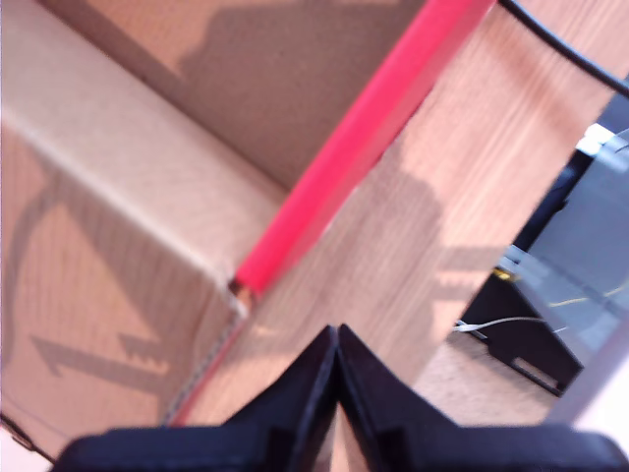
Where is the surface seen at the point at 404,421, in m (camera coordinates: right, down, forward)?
(0.014, 0.032, 0.080)

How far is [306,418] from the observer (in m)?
0.08

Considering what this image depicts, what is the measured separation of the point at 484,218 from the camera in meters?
0.18

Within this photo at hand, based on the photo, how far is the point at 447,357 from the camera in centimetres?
85.6

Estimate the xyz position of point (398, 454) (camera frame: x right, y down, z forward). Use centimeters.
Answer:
(1.0, 2.9, 6.1)

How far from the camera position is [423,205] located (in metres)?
0.19

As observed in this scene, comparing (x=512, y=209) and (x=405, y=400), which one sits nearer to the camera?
(x=405, y=400)

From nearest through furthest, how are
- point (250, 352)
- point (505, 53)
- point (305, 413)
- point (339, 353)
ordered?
point (305, 413)
point (339, 353)
point (505, 53)
point (250, 352)

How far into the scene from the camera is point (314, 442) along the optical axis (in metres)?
0.09

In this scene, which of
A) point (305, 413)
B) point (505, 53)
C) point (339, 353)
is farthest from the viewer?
point (505, 53)

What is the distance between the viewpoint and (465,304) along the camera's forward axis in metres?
0.19

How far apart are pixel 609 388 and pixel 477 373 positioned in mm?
699

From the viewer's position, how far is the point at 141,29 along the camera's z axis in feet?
0.64

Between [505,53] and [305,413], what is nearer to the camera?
[305,413]

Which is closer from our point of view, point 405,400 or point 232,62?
point 405,400

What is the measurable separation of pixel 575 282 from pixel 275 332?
1.623 ft

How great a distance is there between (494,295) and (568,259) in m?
0.17

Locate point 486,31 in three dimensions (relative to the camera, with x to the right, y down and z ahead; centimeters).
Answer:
(6.1, -8.2, 17.1)

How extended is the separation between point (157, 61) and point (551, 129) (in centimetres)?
16.7

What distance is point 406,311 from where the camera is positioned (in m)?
0.20

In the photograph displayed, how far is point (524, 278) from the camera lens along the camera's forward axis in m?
0.66

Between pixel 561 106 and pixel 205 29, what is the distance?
0.15 m

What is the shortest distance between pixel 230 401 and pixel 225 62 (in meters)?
0.16
